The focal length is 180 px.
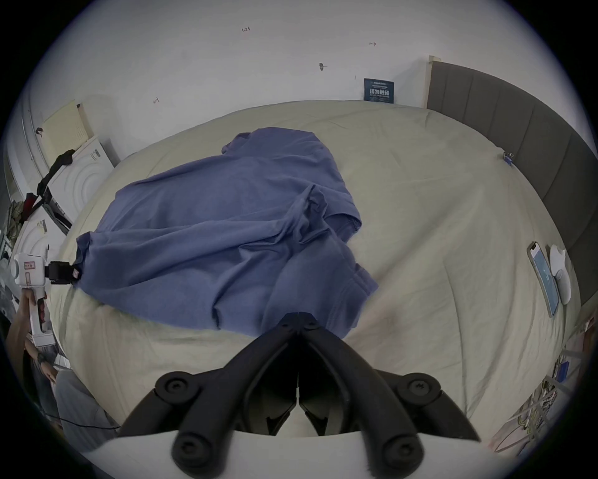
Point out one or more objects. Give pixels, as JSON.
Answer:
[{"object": "phone", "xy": [543, 279]}]

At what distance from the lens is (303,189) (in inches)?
8.70

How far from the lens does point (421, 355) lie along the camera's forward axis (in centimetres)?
10.7

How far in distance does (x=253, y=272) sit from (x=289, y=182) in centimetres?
13.0

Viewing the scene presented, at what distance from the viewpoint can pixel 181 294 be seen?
0.16m

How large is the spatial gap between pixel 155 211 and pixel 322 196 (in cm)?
28.6

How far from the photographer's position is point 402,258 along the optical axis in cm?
16.1

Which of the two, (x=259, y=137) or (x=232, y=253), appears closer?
(x=232, y=253)

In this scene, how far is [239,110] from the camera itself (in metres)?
0.73

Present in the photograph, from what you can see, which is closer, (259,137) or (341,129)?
(259,137)

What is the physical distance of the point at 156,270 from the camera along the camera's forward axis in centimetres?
18.3

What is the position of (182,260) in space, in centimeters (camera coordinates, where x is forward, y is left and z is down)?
(18.7, 14.3, 2.5)

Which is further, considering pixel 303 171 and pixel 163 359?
pixel 303 171

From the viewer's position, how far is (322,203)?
192 millimetres

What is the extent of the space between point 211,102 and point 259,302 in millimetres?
1084

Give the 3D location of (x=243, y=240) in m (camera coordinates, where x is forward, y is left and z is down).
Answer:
(0.188, 0.061, 0.000)

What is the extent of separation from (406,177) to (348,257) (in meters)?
0.18

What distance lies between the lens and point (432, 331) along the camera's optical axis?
0.381 feet
